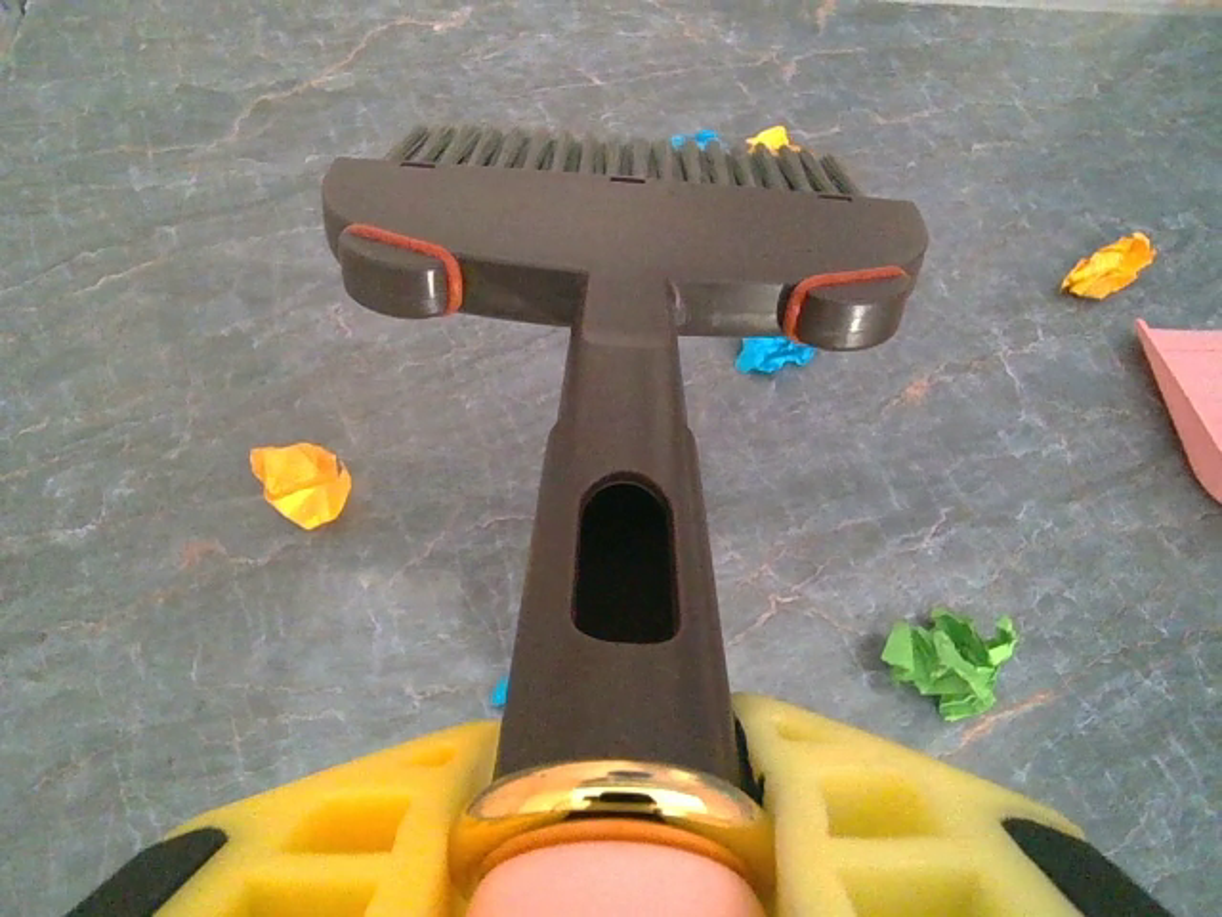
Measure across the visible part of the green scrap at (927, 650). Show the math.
Real span ≈ 5.1 cm
Edges: (887, 636), (995, 675)
Span in the image = √((995 − 887)² + (675 − 636)²) = 115 px
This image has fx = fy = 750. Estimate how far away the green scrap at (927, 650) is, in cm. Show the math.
Distance from the camera = focal length × real span / span in the image = 750 × 5.1 / 115 = 33.3 cm
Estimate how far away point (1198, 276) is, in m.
0.472
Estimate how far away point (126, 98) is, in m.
0.464
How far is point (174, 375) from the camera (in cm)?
38.6
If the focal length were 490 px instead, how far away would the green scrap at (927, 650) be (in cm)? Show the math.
Distance from the camera = focal length × real span / span in the image = 490 × 5.1 / 115 = 21.7 cm
